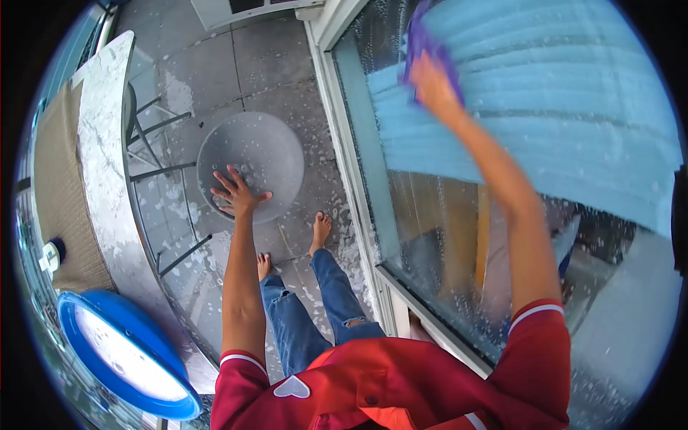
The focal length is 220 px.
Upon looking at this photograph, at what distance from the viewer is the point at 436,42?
11.93 inches

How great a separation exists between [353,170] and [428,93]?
56.7cm

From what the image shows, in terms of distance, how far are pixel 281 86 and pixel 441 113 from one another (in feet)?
2.509

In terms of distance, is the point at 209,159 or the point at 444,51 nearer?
the point at 444,51

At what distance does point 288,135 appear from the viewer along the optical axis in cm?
48.4

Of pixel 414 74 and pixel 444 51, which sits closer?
pixel 444 51

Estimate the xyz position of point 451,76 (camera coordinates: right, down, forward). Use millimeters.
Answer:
(179, -262, 309)

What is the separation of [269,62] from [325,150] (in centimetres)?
51.1

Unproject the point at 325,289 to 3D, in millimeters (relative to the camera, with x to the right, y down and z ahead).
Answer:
(-94, 232, 706)

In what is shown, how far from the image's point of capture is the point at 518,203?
222 mm

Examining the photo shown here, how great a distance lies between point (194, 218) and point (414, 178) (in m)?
0.914

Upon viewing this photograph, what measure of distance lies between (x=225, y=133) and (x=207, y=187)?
0.450ft

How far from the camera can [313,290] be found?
113.5 cm

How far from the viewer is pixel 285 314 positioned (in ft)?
2.030

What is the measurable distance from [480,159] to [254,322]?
399 millimetres

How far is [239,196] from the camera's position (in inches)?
17.74

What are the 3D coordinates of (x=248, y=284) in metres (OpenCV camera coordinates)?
(-0.160, 0.098, 0.297)

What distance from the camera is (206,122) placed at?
0.709m

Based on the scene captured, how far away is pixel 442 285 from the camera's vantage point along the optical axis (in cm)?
61.6

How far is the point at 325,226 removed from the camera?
103.3 centimetres
